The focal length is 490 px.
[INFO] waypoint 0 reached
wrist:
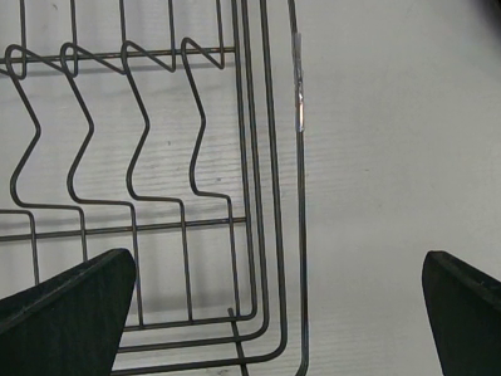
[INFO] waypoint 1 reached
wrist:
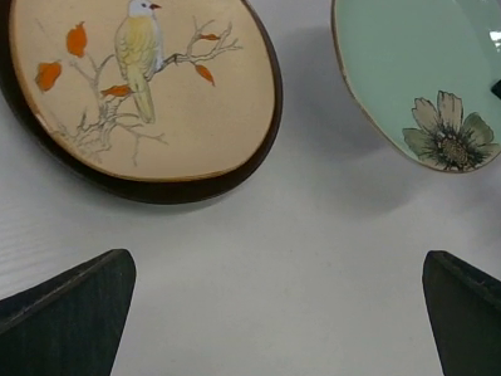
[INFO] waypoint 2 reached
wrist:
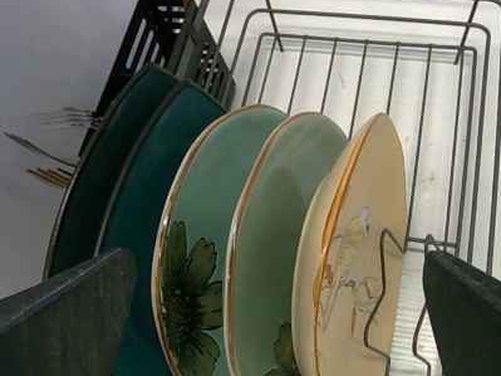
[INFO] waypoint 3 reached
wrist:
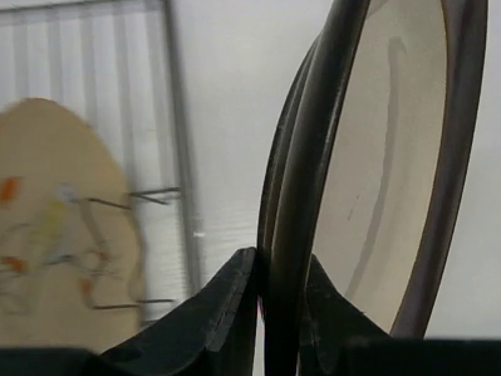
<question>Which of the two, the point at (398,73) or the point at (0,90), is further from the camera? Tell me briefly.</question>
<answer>It would be the point at (0,90).</answer>
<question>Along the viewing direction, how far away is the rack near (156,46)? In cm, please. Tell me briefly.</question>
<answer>49.3 cm, roughly.</answer>
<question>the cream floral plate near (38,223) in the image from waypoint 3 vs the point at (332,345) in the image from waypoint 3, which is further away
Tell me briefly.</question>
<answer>The cream floral plate near (38,223) in the image from waypoint 3, by depth.</answer>
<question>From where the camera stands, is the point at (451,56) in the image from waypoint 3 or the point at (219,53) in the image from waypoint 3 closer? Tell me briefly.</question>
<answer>The point at (451,56) in the image from waypoint 3, I think.</answer>
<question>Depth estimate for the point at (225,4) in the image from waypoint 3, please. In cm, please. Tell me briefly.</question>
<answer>The depth is 50.0 cm.</answer>
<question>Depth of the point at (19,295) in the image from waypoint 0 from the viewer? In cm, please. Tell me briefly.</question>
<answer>Its depth is about 10.8 cm.</answer>
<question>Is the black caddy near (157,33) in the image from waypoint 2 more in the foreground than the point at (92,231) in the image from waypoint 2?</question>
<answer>no</answer>
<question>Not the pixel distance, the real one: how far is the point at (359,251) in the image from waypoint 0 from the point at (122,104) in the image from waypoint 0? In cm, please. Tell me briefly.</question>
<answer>Approximately 18.7 cm.</answer>
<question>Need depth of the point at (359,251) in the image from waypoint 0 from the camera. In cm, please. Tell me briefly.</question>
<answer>The camera is 33.1 cm from the point at (359,251) in the image from waypoint 0.</answer>
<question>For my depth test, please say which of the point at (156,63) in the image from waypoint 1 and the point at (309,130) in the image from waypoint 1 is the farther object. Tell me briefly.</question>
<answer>The point at (309,130) in the image from waypoint 1, it's more distant.</answer>
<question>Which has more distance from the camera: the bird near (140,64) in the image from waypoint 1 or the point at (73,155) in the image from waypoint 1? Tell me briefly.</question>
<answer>The bird near (140,64) in the image from waypoint 1.</answer>
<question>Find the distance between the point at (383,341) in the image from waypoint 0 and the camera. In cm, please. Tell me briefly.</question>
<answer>Roughly 32.8 cm from the viewpoint.</answer>
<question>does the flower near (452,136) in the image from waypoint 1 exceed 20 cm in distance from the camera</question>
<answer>yes</answer>
